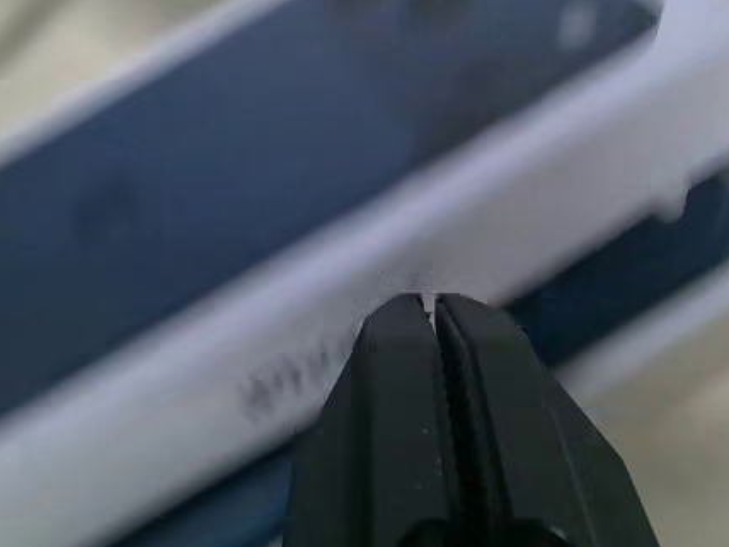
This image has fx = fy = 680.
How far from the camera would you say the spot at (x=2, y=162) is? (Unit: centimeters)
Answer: Roughly 13.4 cm.
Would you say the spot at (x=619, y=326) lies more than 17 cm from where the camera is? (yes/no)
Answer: No.
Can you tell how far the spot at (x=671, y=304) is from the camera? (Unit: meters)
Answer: Roughly 0.124 m.
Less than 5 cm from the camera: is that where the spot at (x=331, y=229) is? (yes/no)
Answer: No.
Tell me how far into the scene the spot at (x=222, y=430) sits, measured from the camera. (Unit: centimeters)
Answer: Roughly 10.0 cm.
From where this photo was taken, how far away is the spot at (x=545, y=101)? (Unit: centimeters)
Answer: Roughly 10.0 cm.
